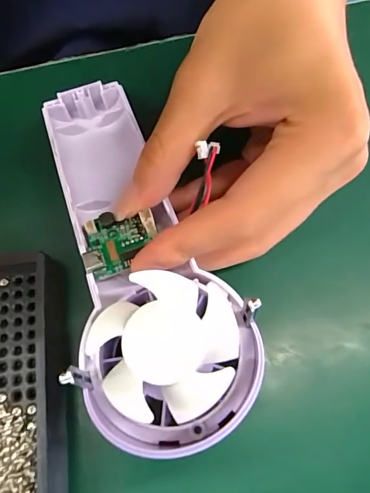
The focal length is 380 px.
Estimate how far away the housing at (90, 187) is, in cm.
15.8
